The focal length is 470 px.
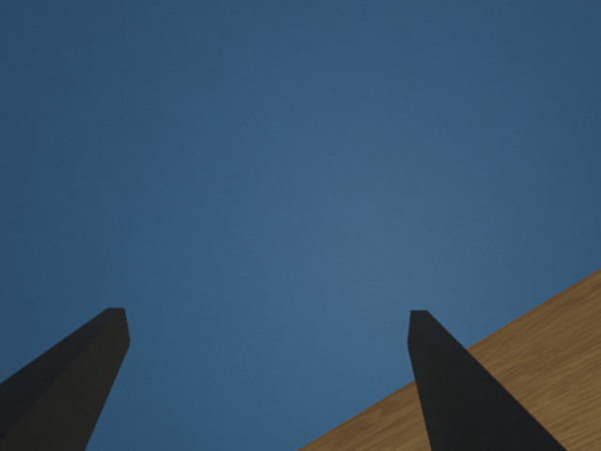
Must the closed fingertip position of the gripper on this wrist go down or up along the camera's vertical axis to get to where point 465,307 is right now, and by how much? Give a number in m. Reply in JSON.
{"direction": "down", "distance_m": 0.055}

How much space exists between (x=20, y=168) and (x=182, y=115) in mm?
150

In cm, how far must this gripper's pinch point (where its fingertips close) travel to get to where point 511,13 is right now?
33.4

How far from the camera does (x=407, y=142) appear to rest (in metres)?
0.39

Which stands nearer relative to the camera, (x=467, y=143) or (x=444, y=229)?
(x=467, y=143)

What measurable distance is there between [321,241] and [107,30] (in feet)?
0.79

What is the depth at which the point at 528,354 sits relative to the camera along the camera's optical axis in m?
0.65

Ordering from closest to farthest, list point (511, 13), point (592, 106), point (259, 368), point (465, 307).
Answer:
point (511, 13), point (592, 106), point (465, 307), point (259, 368)

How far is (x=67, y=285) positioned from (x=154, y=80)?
0.22 meters

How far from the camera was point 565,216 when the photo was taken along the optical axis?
41.3cm

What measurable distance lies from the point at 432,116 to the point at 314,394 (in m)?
0.31

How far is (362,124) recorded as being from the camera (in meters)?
0.38

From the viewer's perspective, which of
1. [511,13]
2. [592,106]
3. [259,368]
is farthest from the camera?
[259,368]

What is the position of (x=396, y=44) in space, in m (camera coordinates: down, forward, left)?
(-0.136, 0.354, -0.073)

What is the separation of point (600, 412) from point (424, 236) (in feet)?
1.06

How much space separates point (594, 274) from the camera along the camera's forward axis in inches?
26.47

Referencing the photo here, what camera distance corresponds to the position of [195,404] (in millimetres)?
510

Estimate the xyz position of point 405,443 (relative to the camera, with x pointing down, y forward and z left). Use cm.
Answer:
(31.8, 68.5, -15.3)

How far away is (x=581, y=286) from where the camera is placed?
26.52 inches

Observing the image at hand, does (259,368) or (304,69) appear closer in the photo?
(304,69)

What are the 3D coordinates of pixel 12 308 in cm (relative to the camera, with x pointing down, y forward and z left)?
(8.1, 45.8, 28.1)

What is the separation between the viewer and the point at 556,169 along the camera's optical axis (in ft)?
1.29

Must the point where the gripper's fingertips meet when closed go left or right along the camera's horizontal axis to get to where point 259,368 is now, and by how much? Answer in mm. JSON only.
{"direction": "left", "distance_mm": 34}

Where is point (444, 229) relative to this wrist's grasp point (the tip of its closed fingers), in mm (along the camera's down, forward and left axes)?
(-21, 303, -137)

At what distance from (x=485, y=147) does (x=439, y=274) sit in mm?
123

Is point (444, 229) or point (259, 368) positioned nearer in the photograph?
point (444, 229)

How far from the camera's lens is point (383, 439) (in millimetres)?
719
